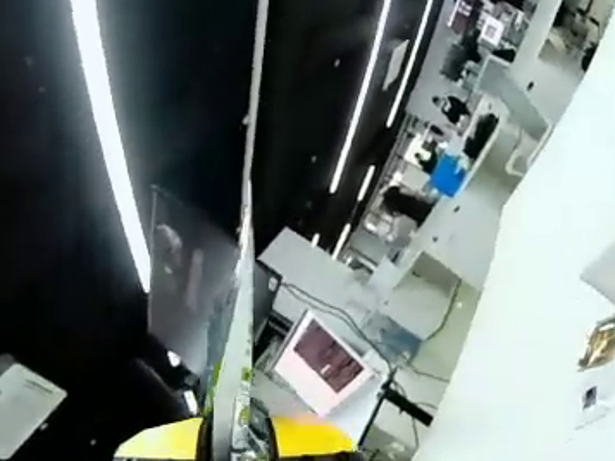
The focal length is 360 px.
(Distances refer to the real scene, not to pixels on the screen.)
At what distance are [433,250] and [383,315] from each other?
1176 millimetres

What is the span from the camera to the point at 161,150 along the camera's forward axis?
8.381 ft

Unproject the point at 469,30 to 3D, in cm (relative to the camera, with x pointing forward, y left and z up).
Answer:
(405.6, -230.6, 269.4)

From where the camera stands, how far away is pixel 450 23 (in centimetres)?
419.1

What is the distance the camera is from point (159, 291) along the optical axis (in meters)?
0.96

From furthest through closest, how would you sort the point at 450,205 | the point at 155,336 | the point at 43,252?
the point at 450,205
the point at 43,252
the point at 155,336

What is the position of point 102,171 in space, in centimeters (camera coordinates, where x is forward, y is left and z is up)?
(208.6, 131.0, 41.5)

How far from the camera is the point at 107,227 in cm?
237.8

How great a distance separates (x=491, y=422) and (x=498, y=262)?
0.54 meters

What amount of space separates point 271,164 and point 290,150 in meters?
0.35

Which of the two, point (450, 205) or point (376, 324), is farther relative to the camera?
point (376, 324)

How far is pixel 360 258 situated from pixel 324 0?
4019mm

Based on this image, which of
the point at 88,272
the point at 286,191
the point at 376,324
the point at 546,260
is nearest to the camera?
the point at 546,260

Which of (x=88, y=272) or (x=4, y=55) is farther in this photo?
(x=88, y=272)

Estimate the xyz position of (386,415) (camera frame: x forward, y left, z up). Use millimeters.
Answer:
(1888, -500, -1043)

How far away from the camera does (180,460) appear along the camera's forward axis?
6.9 centimetres

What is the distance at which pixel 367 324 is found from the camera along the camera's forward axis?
393.3cm

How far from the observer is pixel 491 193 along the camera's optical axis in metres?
2.55

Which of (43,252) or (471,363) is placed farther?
(43,252)

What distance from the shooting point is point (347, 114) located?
512.5cm

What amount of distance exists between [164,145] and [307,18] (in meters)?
1.95

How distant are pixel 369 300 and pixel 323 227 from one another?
242.4cm

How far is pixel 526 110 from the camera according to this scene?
67.79 inches
